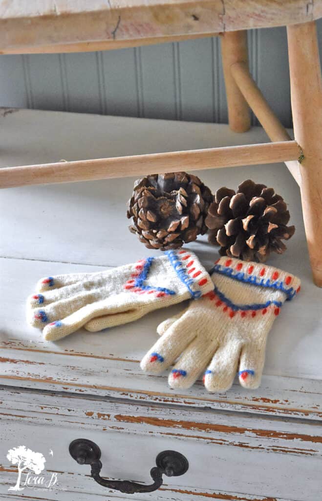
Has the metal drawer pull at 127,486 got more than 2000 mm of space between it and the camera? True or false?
False.
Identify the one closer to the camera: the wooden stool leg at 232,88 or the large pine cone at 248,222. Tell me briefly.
The large pine cone is in front.
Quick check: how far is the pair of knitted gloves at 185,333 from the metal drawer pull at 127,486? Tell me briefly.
The distance is about 155 mm.
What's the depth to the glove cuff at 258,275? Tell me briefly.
Depth: 835 mm.
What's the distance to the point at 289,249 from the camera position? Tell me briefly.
Roughly 906 mm.
